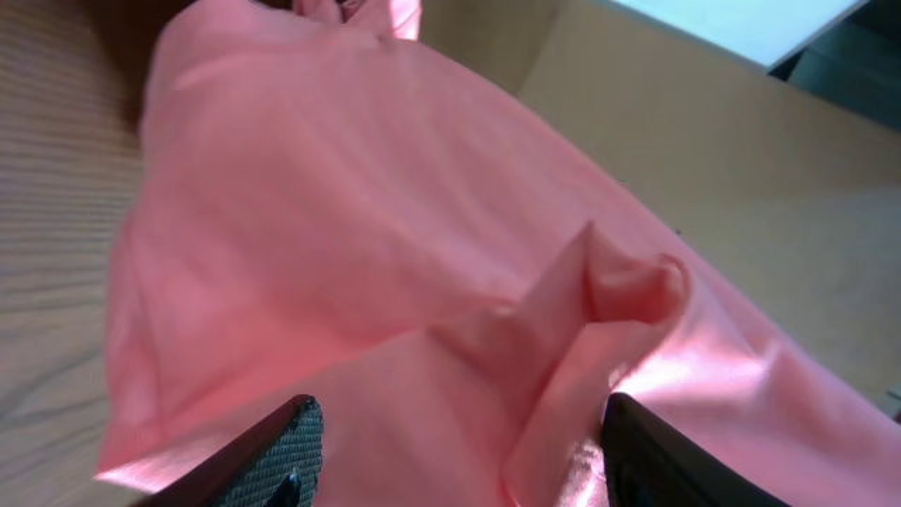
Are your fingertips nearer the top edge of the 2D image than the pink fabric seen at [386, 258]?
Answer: No.
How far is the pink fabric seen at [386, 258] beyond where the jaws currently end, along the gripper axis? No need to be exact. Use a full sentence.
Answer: The pink fabric seen at [386, 258] lies ahead of the gripper tips, along the gripper axis, by 0.05 meters.
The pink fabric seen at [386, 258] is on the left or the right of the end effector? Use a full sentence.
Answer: The side of the gripper that the pink fabric seen at [386, 258] is on is the left.
